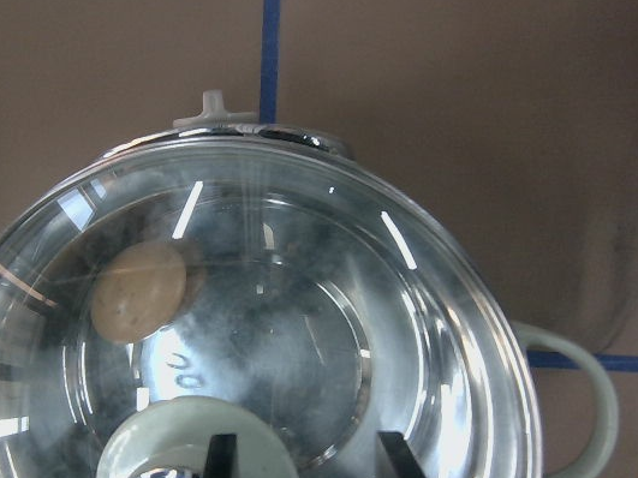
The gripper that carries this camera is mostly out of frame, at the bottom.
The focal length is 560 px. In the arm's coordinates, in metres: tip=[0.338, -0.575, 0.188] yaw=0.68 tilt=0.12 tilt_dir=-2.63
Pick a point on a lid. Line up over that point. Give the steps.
Lid: at (225, 262)
Spot straight below the gripper: (317, 350)
Error right in the image ≈ -0.048 m
Error up in the image ≈ 0.049 m
Image right, in the arm's axes = (cos(yaw), sin(yaw)) = (cos(0.68), sin(0.68)) = (0.778, 0.629)
Image up, in the arm's axes = (-sin(yaw), cos(yaw)) = (-0.629, 0.778)
Move = error right · image right + error up · image up = -0.048 · (0.778, 0.629) + 0.049 · (-0.629, 0.778) = (-0.068, 0.008) m
New position = tip + move = (0.338, -0.575) + (-0.068, 0.008) = (0.270, -0.567) m
Distance to move = √((-0.068)² + 0.008²) = 0.068 m
Lined up before moving (within 0.02 m)? 0.068 ≥ 0.02, so no
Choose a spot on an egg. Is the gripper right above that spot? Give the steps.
Egg: at (138, 291)
Spot straight below the gripper: (317, 350)
Error right in the image ≈ -0.087 m
Error up in the image ≈ 0.037 m
Image right, in the arm's axes = (cos(yaw), sin(yaw)) = (cos(0.68), sin(0.68)) = (0.778, 0.629)
Image up, in the arm's axes = (-sin(yaw), cos(yaw)) = (-0.629, 0.778)
Move = error right · image right + error up · image up = -0.087 · (0.778, 0.629) + 0.037 · (-0.629, 0.778) = (-0.091, -0.026) m
New position = tip + move = (0.338, -0.575) + (-0.091, -0.026) = (0.247, -0.601) m
Distance to move = √((-0.091)² + (-0.026)²) = 0.095 m
Lined up (within 0.02 m)? 0.095 ≥ 0.02, so no
